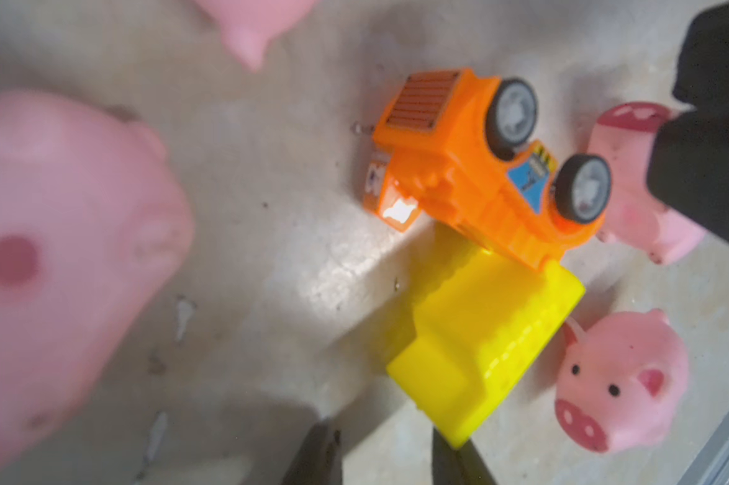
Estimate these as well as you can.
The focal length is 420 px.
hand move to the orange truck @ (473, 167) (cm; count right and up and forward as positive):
[1.6, 6.1, -0.2]
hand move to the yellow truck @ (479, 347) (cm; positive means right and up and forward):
[2.0, 3.0, -0.6]
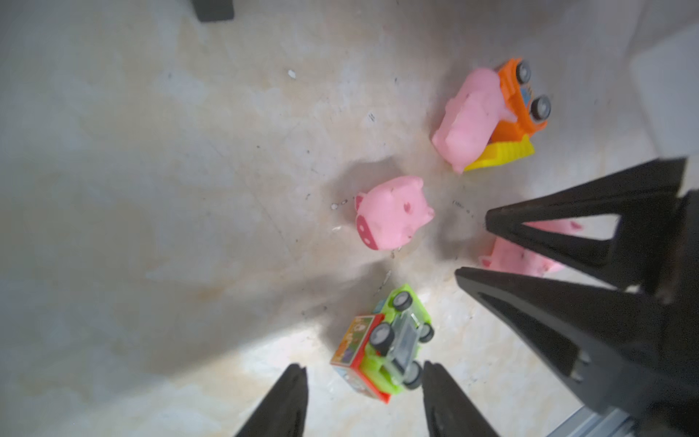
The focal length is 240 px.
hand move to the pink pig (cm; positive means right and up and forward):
[1.8, 4.1, 4.4]
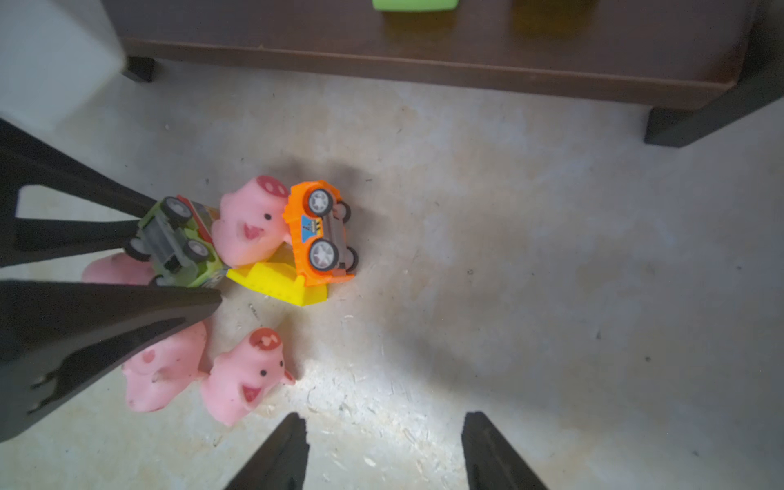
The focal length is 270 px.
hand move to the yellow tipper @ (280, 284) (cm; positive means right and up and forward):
[-5.4, 2.1, 4.4]
